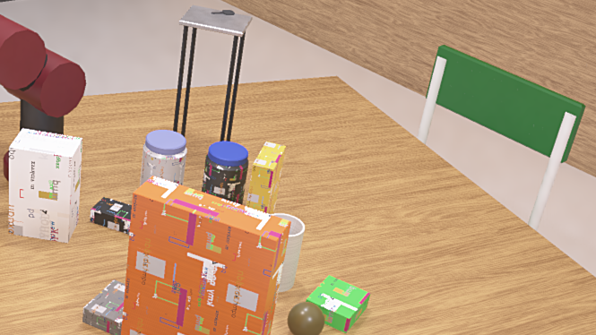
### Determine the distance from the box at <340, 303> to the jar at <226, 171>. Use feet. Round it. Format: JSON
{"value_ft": 1}

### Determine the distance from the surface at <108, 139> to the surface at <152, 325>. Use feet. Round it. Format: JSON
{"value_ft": 2}

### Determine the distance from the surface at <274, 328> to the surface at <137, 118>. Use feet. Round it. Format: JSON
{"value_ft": 2}

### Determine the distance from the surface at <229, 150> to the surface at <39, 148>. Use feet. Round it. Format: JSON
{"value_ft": 1}

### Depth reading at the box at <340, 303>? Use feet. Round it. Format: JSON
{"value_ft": 5}

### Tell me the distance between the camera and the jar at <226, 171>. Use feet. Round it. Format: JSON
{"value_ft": 5}

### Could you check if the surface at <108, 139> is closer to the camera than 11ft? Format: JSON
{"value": true}

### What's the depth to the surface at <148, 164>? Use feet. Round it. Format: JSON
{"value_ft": 5}

